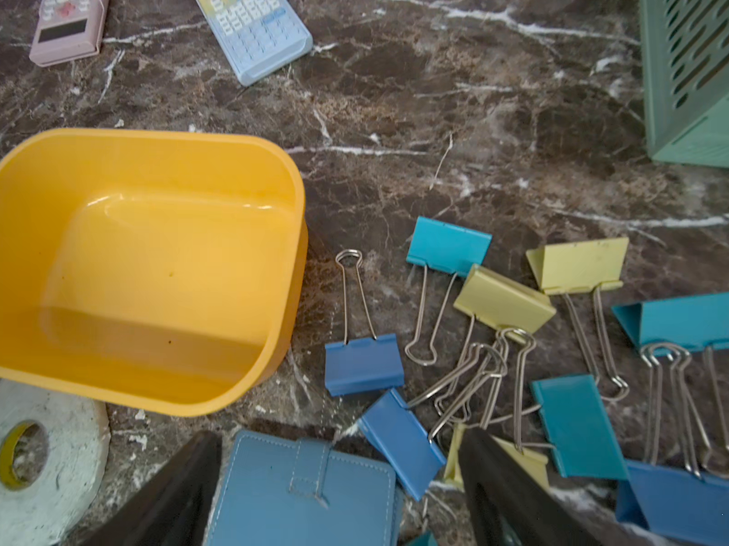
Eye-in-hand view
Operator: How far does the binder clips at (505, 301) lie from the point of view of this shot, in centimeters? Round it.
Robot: Roughly 20 cm from the viewpoint.
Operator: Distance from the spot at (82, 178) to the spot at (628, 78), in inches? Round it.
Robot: Roughly 18 in.
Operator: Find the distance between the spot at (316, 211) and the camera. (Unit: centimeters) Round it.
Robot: 25 cm, roughly.
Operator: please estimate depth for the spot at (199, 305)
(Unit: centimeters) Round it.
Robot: It's 23 cm away.
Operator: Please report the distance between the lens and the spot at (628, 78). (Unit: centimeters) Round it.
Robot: 28 cm, roughly.
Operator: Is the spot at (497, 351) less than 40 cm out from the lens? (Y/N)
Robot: Y
